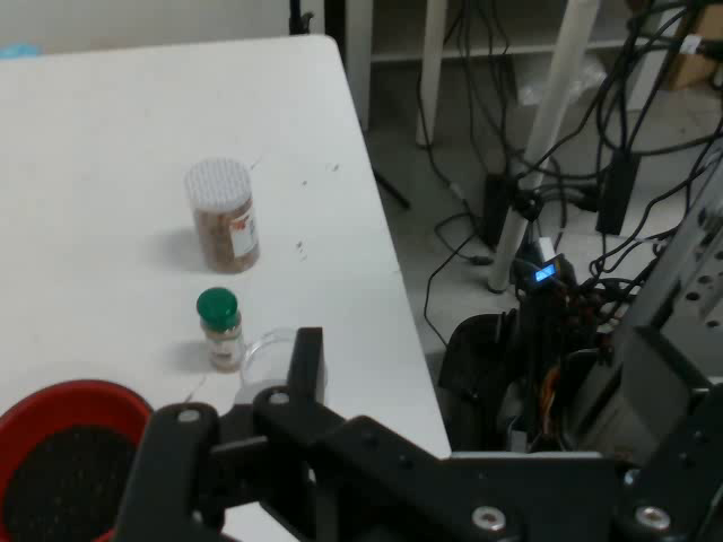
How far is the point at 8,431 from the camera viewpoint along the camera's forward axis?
58.9 cm

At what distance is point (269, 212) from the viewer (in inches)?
31.99

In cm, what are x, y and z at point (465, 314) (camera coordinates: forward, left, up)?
(140.8, -21.3, -9.2)

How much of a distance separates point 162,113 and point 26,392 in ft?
1.344

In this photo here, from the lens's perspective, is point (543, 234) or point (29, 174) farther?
point (543, 234)

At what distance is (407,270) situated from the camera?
1.467 metres

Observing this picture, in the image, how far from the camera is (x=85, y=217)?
800 mm

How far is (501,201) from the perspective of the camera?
153.1 centimetres

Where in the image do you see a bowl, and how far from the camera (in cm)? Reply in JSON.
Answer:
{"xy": [67, 405], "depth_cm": 61.5}

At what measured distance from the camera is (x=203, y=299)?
0.614 m

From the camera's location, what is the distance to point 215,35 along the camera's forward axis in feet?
3.915

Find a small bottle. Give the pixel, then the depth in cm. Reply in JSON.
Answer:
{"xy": [219, 329], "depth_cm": 61.9}

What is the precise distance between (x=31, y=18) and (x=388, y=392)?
87.3cm

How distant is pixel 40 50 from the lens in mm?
1126

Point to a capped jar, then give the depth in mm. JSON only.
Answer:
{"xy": [224, 215], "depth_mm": 679}

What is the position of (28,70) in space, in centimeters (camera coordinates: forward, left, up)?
(95.1, 46.0, 27.6)

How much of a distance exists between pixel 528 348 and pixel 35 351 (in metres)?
0.655

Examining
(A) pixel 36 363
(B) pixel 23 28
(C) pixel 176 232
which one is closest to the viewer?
(A) pixel 36 363

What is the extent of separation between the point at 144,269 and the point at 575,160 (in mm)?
1307
